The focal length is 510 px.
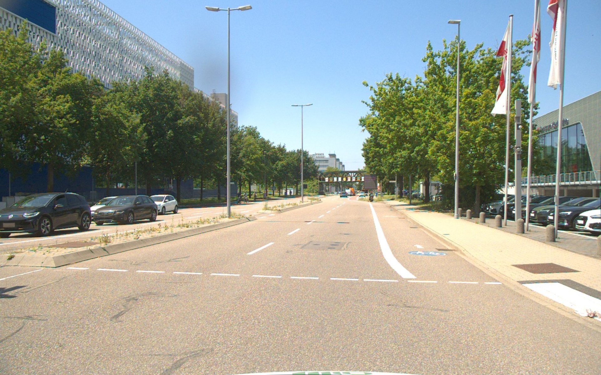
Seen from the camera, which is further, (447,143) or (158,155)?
(158,155)

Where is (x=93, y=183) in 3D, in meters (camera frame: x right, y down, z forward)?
(-26.19, -0.14, 62.39)

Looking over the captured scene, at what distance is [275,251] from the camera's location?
13.1 meters

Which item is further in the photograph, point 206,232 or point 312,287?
point 206,232

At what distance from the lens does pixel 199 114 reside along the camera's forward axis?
65.0 m

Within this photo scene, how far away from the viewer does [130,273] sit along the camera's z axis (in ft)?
29.7

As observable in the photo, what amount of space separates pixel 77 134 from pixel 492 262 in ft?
127

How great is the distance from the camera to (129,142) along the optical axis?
44662mm

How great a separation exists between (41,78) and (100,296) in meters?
38.1

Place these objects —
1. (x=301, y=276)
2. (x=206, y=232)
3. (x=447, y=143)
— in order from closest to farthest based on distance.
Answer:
(x=301, y=276) → (x=206, y=232) → (x=447, y=143)

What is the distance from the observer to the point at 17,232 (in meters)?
17.9

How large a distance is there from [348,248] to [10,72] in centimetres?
2757

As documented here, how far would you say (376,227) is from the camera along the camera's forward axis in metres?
22.9

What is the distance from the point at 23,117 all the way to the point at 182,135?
28036 millimetres

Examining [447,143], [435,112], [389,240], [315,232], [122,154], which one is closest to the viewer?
[389,240]

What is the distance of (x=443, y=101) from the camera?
35.3 metres

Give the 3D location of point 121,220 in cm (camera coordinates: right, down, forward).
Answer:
(-901, 170, 2480)

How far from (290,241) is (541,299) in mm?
9525

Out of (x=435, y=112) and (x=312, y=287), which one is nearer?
(x=312, y=287)

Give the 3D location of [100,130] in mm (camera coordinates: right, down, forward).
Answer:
(-16983, -4303, 41941)

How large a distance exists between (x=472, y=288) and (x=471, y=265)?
110 inches

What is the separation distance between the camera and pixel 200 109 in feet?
231

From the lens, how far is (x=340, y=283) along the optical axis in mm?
8550
